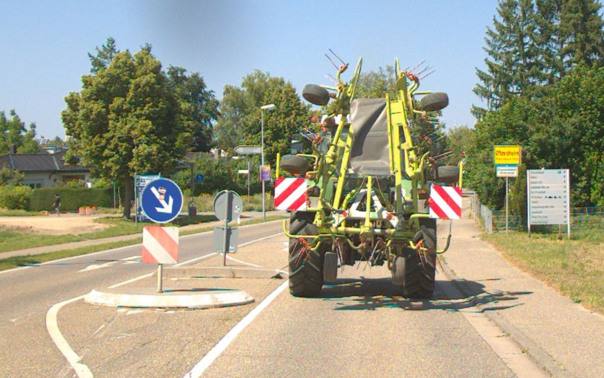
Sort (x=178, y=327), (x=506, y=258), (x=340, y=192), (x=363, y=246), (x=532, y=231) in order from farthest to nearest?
1. (x=532, y=231)
2. (x=506, y=258)
3. (x=363, y=246)
4. (x=340, y=192)
5. (x=178, y=327)

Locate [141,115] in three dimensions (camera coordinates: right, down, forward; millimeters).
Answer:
(-9325, -4112, 57634)

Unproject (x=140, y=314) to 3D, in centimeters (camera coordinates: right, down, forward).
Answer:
(-218, 162, 1332)

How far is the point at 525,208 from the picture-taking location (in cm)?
3555

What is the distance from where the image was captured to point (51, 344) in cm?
1047

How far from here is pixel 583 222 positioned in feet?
120

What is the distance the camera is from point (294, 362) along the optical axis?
937 cm

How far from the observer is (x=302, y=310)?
13654mm

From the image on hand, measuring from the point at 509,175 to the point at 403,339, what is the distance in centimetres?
2436

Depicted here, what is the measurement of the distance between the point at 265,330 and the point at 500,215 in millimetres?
29042

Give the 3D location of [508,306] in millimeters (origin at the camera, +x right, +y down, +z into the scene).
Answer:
(2966, 1604, 13736)

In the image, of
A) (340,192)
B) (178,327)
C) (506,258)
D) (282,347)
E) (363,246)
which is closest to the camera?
(282,347)

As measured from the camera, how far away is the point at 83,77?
58.4 meters

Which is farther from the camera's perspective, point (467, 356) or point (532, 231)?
point (532, 231)

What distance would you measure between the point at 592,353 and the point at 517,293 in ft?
20.0

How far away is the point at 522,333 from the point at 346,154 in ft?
12.0

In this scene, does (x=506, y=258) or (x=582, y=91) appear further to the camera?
(x=582, y=91)

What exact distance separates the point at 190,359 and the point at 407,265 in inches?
172

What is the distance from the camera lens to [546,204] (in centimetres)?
3250

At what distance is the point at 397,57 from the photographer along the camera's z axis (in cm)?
1345

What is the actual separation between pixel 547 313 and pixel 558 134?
1051 inches

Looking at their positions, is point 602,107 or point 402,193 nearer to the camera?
point 402,193

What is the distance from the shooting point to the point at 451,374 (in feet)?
28.4
